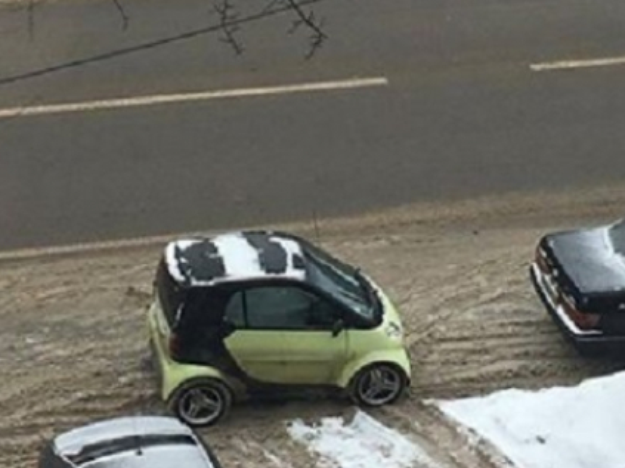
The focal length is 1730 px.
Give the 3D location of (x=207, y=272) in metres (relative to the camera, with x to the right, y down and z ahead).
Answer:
(-0.87, 0.32, 14.48)

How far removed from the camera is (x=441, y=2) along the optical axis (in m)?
22.4

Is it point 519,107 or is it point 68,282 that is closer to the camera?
point 68,282

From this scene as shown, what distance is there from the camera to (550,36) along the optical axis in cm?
2152

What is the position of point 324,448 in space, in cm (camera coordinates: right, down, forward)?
(10, 177, 1426)

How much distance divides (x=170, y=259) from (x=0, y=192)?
12.7 ft

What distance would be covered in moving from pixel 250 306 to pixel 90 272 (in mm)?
2874

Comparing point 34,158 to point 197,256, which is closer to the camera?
point 197,256

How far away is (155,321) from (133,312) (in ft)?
4.44

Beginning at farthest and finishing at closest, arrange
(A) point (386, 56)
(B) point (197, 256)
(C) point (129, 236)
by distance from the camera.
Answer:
(A) point (386, 56) → (C) point (129, 236) → (B) point (197, 256)

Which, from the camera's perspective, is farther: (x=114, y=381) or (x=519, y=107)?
(x=519, y=107)

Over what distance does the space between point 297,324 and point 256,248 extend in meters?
0.80

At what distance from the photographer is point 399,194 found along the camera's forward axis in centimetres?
1828

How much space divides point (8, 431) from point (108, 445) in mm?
2432

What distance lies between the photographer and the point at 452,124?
1947 centimetres

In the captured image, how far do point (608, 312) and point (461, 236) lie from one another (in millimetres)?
2744

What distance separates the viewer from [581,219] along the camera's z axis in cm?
1794

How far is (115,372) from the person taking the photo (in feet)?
50.2

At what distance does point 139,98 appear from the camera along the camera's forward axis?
19.8m

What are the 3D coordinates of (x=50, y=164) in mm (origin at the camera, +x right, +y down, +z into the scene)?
(-2760, -731, 18463)

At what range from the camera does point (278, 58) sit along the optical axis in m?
20.8

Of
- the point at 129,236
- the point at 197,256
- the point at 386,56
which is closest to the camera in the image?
the point at 197,256

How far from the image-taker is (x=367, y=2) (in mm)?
22268
